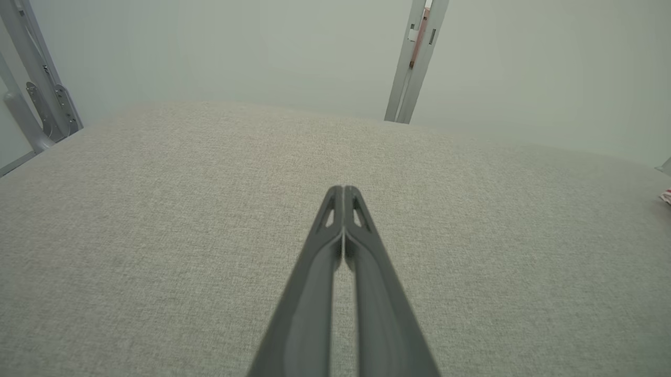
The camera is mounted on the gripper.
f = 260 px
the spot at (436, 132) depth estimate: 0.44 m
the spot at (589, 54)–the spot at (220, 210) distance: 0.94 m
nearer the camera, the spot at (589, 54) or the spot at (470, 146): the spot at (470, 146)
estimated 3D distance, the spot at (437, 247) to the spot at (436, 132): 0.27 m
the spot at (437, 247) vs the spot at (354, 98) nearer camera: the spot at (437, 247)
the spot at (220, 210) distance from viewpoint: 0.23 m
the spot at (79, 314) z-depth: 0.15 m
